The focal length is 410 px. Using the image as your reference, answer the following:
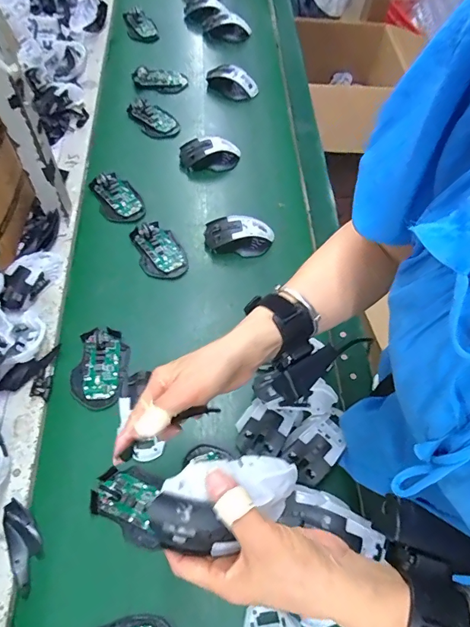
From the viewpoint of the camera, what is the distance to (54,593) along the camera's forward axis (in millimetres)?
424

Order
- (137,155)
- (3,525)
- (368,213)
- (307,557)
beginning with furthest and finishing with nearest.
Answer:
(137,155)
(3,525)
(368,213)
(307,557)

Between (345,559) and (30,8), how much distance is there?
4.034 ft

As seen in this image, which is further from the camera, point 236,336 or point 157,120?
point 157,120

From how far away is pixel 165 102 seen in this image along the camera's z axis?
888mm

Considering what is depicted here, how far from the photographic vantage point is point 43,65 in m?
0.83

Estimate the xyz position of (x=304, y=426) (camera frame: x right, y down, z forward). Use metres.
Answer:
(0.088, 0.144, 0.513)

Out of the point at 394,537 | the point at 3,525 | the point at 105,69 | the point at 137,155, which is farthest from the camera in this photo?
the point at 105,69

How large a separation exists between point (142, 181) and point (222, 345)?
1.716ft

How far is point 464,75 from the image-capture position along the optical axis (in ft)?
0.69

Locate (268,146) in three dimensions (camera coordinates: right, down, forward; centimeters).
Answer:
(8.3, -40.9, 104.8)

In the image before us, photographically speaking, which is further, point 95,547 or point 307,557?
point 95,547

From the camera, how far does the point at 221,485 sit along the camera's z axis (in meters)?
0.26

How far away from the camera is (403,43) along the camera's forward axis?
1.46 m

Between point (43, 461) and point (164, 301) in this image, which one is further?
point (164, 301)

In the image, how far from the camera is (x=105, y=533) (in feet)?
1.55

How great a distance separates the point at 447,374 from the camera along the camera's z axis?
236 mm

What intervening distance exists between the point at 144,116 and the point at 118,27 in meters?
0.33

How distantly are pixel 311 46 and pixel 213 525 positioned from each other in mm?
1530

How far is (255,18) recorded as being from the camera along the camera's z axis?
1069mm

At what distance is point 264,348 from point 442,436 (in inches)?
6.63

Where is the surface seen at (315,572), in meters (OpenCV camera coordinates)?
(0.049, 0.158, 0.239)

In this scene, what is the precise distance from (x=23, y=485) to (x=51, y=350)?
0.591ft
